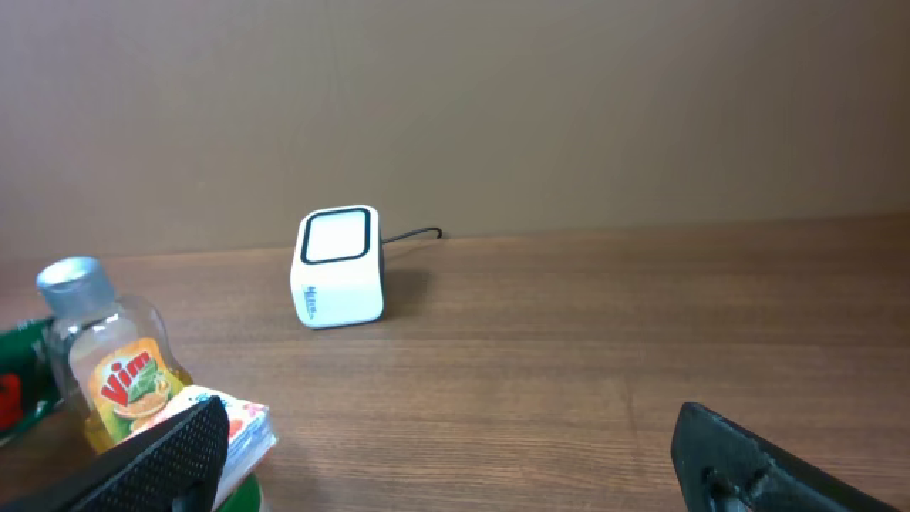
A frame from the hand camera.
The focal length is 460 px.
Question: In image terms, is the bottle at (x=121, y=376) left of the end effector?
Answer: yes

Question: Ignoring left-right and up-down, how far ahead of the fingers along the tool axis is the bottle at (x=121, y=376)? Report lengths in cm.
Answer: 14.8 centimetres

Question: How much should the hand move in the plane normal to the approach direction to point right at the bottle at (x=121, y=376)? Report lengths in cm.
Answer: 20.0 centimetres left / 11.1 centimetres down

